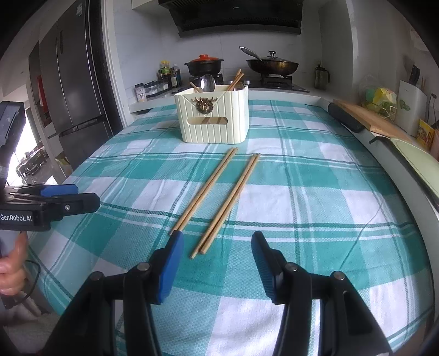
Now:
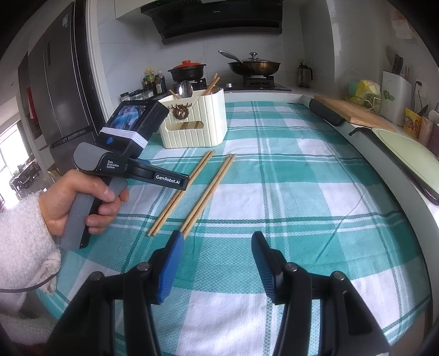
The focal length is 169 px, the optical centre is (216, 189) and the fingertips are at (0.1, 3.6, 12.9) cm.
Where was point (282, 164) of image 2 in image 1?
[306, 168]
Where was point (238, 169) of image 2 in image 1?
[263, 169]
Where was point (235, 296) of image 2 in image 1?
[265, 302]
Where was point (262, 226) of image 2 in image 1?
[291, 231]
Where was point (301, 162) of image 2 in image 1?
[324, 167]
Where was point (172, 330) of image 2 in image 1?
[200, 338]
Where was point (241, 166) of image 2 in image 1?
[266, 167]
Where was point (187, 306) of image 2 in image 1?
[216, 313]
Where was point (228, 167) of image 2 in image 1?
[253, 167]
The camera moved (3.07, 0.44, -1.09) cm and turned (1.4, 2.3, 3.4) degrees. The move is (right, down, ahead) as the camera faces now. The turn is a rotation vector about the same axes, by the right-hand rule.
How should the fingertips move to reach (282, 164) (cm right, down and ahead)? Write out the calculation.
Match in image 1: (306, 168)
Lens distortion: too large to triangulate
Estimated depth ≈ 30.6 cm
Right of the camera ≈ 12.6 cm
Down from the camera ≈ -4.8 cm
From the fingertips = (right, down, depth) - fingertips = (12.6, -4.8, 30.6) - (0.1, 3.6, 12.9) = (12.5, -8.4, 17.7) cm
If I closed now, would that point be between the fingertips? no
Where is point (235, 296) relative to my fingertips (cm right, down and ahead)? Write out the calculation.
Match in image 1: (265, 302)
Lens distortion: too large to triangulate
Estimated depth ≈ 14.3 cm
Right of the camera ≈ 1.8 cm
Down from the camera ≈ 10.7 cm
From the fingertips = (right, down, depth) - fingertips = (1.8, 10.7, 14.3) - (0.1, 3.6, 12.9) = (1.7, 7.1, 1.4) cm
If I closed now, would that point be between the fingertips? no
